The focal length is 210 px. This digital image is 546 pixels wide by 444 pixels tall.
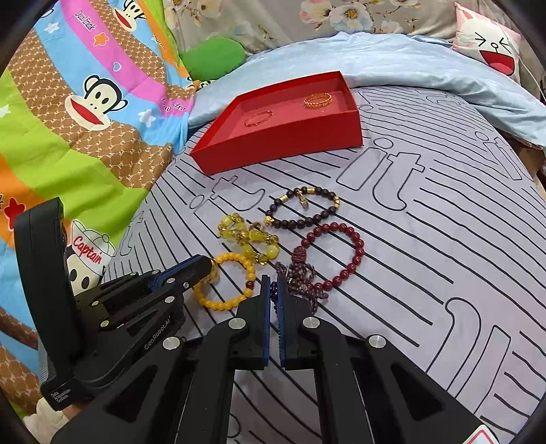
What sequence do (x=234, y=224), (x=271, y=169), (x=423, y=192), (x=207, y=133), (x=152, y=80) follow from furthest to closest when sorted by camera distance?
(x=152, y=80), (x=207, y=133), (x=271, y=169), (x=234, y=224), (x=423, y=192)

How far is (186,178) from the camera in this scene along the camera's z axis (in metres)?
0.34

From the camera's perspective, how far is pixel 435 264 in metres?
0.13

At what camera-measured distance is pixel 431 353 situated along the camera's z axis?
96mm

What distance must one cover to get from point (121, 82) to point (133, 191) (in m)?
0.41

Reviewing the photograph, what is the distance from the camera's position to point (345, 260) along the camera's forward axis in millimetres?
164

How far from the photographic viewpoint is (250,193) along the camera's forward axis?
254mm

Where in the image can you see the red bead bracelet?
[332, 254]

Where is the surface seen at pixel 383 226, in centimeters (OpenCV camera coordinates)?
(9.5, -0.3, 16.7)

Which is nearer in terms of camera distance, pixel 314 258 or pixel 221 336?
pixel 221 336

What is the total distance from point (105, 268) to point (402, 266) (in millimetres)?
464

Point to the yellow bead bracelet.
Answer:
[225,281]

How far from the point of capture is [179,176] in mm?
362

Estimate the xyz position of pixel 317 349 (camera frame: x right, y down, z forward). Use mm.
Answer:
(16, 44, 67)

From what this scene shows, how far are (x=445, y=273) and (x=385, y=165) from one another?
0.437 ft

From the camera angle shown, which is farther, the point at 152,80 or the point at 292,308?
the point at 152,80

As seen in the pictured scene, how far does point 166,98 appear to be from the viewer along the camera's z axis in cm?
55.8

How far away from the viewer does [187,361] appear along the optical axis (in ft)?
0.20

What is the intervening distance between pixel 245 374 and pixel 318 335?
0.340ft
